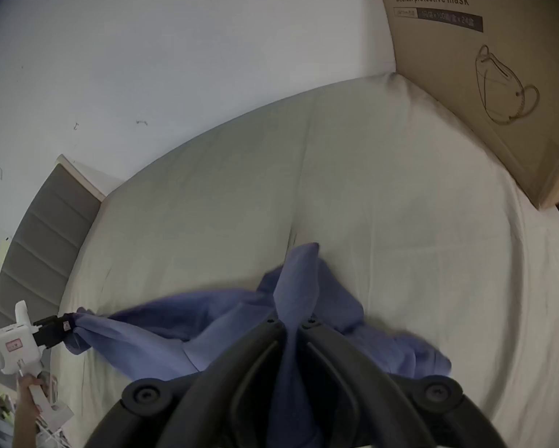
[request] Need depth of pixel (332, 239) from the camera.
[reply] About 245mm.
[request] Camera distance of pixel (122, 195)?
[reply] About 707mm.
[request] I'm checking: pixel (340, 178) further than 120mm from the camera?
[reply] Yep.
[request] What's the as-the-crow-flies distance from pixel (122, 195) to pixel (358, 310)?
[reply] About 926mm.
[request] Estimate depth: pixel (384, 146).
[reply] About 301mm.
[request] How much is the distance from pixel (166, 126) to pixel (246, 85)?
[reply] About 349mm.
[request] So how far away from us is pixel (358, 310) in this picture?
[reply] About 183mm.
